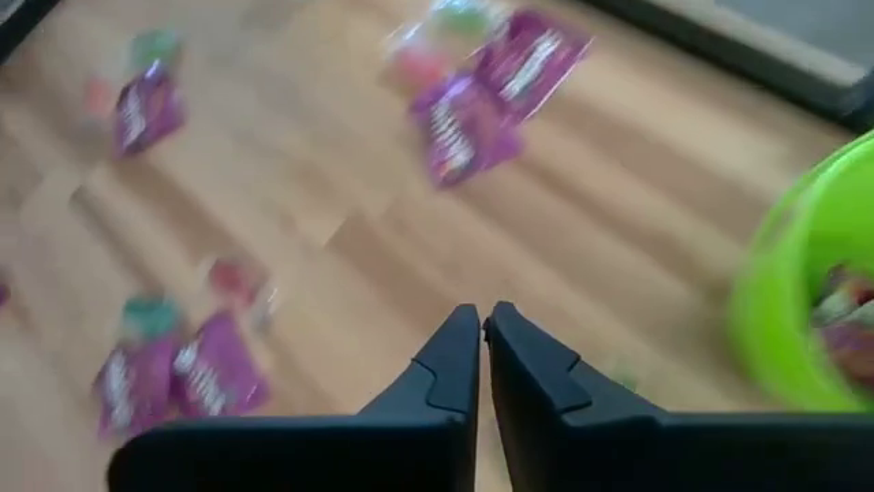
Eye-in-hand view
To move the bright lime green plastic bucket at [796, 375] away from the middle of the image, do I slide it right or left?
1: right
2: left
1: right
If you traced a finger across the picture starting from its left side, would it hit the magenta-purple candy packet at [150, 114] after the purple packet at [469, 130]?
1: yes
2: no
2: no
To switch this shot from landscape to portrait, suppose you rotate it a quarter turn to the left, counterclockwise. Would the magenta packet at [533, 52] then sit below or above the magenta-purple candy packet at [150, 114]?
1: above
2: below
1: above
